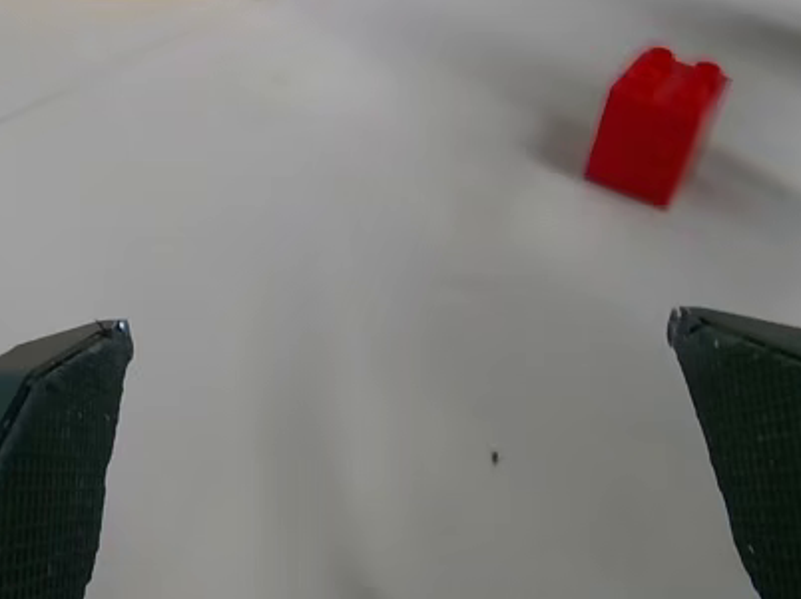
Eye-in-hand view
The red cube is roughly 33 millimeters across.
From where the picture was taken, the red cube is about 254 millimeters away.
The actual length of the red cube is close to 48 millimeters.
